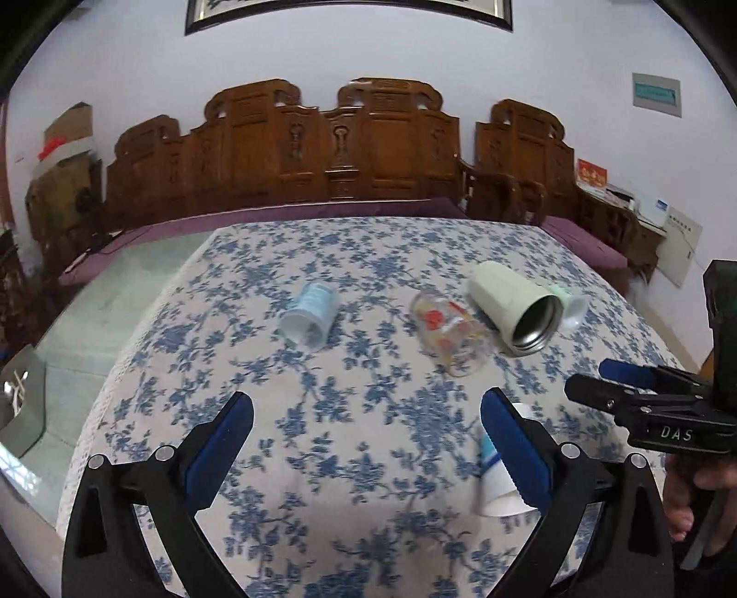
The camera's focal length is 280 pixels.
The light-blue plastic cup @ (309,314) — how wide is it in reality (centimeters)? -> 5.6 centimeters
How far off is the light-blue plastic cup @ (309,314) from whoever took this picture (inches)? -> 12.3 inches
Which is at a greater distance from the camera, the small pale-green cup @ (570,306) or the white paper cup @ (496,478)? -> the small pale-green cup
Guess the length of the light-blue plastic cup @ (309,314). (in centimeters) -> 8.3 centimeters
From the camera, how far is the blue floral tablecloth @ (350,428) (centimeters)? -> 25.4 centimeters
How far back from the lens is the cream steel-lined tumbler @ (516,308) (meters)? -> 0.299 meters
